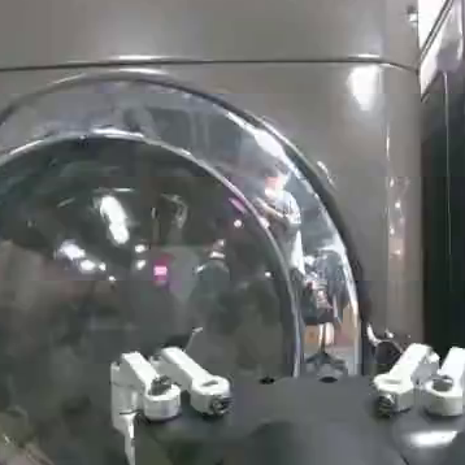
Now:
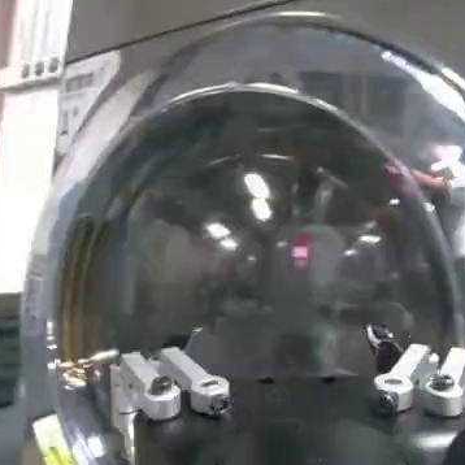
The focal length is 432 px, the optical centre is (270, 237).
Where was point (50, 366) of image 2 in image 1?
out of view
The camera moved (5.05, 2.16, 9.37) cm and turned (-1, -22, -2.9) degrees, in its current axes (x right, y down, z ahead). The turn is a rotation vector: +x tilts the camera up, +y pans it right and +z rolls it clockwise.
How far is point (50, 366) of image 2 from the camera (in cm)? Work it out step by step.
In image 1: out of view, so can't triangulate
Depth: about 48.3 cm
